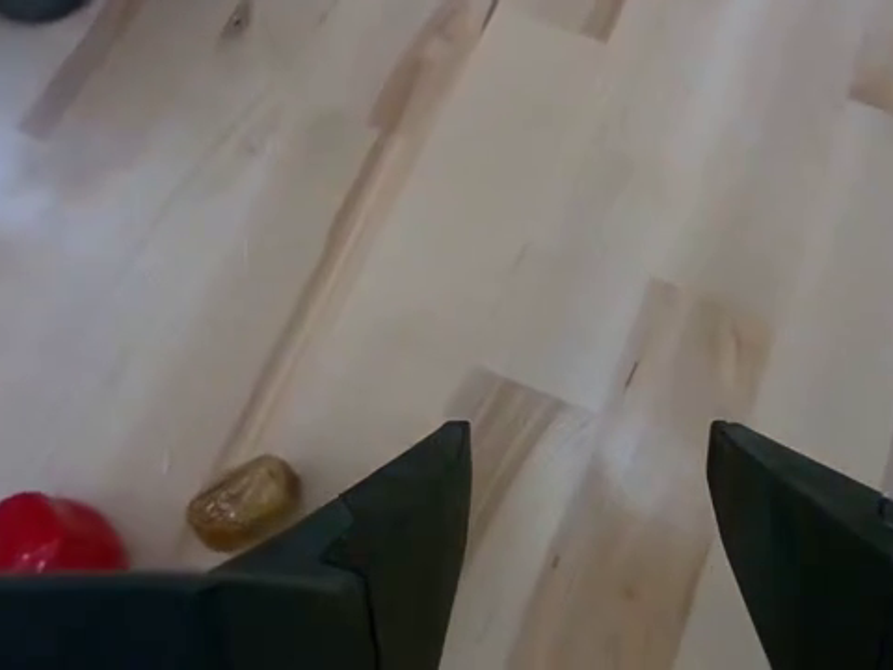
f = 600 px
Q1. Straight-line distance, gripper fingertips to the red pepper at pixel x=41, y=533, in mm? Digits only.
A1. 145

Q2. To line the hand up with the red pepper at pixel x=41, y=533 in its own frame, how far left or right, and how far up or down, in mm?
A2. left by 136, then down by 42

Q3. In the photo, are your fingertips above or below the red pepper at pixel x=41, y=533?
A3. above

